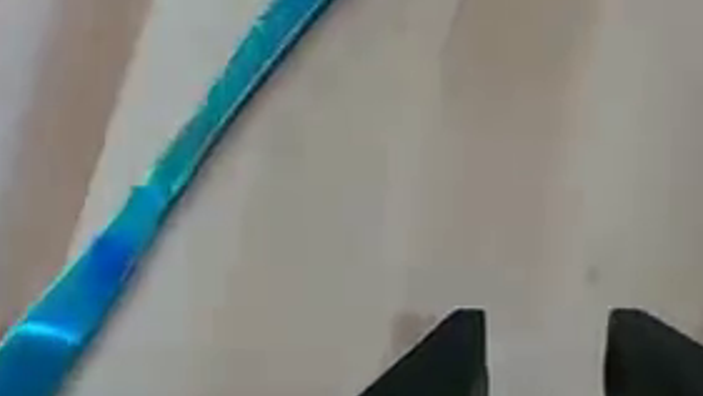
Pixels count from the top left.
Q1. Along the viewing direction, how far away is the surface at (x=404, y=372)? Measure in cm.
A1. 8.4 cm

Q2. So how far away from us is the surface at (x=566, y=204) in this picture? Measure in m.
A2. 0.219 m

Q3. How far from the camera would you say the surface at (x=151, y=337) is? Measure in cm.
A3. 22.5 cm

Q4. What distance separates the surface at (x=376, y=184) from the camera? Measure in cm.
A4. 23.0 cm

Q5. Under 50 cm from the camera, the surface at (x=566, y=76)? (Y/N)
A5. Y

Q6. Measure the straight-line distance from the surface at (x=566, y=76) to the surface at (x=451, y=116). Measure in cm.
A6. 3.6 cm

